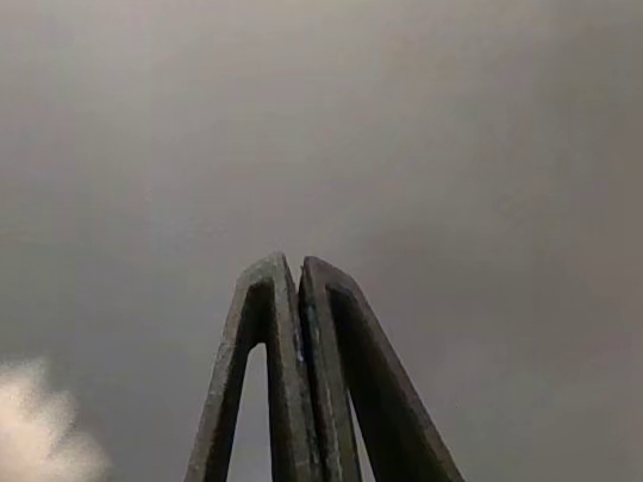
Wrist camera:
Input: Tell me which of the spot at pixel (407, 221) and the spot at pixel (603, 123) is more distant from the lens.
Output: spot at pixel (407, 221)
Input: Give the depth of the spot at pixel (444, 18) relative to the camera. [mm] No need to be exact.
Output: 181
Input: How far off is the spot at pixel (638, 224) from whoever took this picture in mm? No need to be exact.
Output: 190
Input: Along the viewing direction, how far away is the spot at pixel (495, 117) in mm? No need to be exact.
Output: 188
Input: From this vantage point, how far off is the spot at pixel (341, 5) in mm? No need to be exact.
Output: 186
